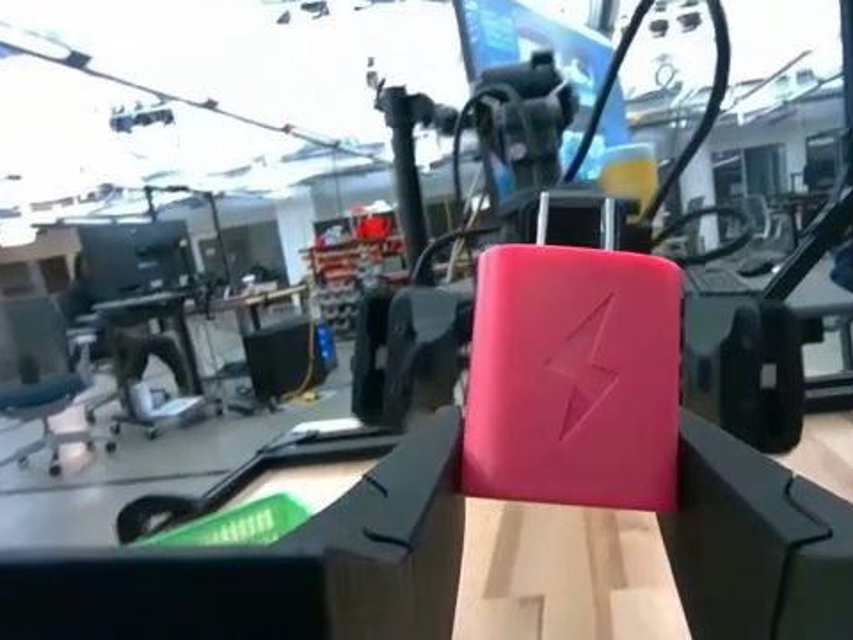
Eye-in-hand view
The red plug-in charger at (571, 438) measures 2.9 centimetres across.
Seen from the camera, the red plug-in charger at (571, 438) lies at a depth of 7.9 centimetres.
